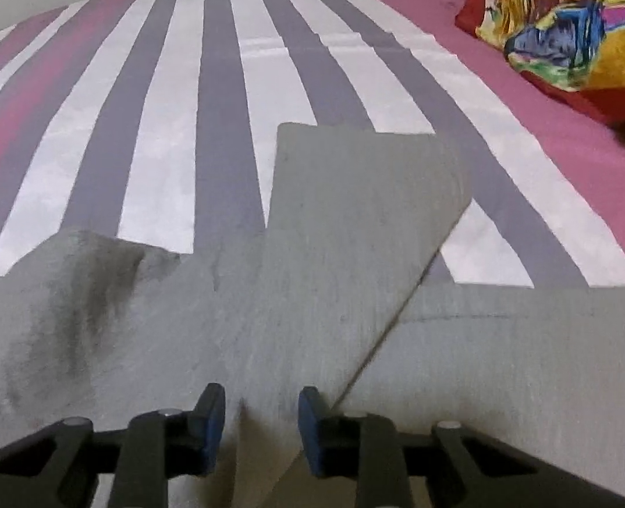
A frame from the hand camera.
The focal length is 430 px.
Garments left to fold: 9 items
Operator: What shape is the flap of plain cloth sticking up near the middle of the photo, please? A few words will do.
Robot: Roughly rectangular, with an angled corner
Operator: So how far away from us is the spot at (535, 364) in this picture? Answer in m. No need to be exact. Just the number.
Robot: 0.21
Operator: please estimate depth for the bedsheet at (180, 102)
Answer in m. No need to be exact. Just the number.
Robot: 0.40
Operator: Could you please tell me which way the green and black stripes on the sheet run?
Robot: The stripes are actually grey, white and pink rather than green and black, and they run away from the camera.
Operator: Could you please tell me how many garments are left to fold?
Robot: There are 9 items left to fold.
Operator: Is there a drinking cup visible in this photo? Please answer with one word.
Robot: No
